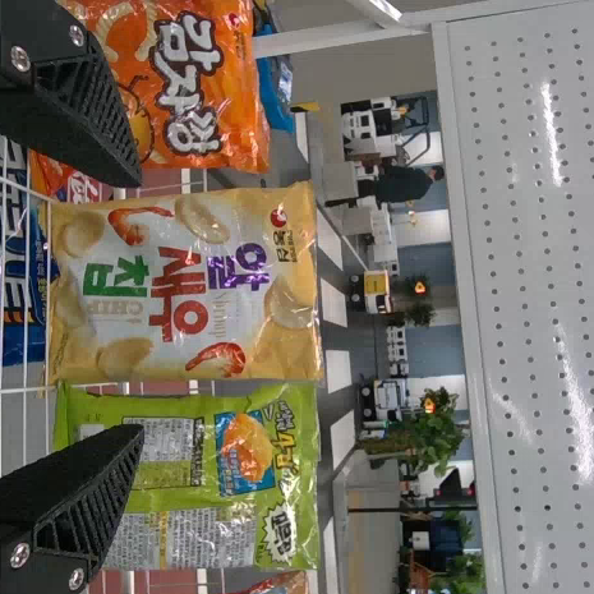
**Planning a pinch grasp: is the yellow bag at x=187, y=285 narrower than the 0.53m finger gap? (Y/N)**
Y

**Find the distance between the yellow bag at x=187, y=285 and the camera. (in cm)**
42.0

